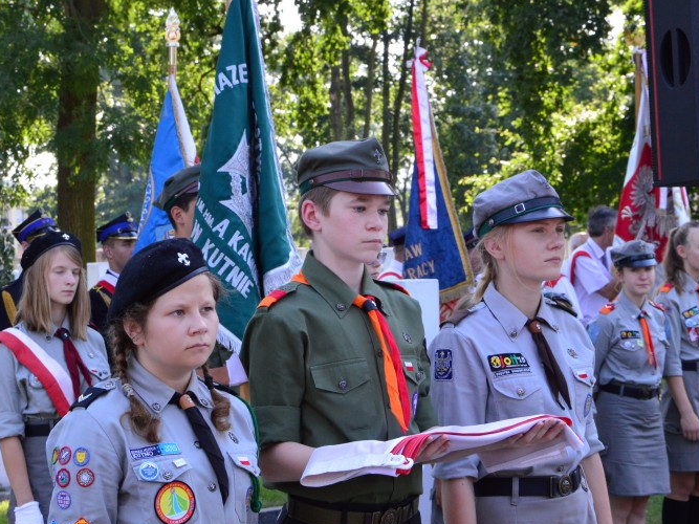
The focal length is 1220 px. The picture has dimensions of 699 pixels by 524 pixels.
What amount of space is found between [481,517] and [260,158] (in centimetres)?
193

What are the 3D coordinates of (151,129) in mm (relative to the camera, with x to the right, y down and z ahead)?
(-2947, -1972, 18095)

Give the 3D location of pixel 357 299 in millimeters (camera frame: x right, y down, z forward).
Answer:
(26, 115, 3741)

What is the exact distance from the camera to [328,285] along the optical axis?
3.74 m

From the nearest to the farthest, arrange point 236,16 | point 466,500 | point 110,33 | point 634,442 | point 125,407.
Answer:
point 125,407 < point 466,500 < point 236,16 < point 634,442 < point 110,33

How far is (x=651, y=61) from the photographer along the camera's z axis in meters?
5.01

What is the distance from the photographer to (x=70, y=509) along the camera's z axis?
3040 mm

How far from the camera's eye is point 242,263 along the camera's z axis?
505 cm

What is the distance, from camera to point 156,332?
10.6 ft

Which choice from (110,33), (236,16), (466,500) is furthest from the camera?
(110,33)

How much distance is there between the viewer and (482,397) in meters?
4.05

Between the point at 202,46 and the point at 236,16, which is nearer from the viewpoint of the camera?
the point at 236,16

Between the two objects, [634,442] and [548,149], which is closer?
[634,442]

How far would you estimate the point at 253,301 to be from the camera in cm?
504

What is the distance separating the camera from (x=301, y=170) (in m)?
3.90

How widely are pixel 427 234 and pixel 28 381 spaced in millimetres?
3312

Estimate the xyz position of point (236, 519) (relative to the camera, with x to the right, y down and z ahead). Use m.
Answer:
(-0.30, 0.69, 3.25)

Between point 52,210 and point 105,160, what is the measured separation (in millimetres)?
44806

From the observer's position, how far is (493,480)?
401 cm

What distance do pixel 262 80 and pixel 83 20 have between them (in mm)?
12285

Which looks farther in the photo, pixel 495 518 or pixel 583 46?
pixel 583 46

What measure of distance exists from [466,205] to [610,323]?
25.5m

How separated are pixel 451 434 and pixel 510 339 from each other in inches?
34.8
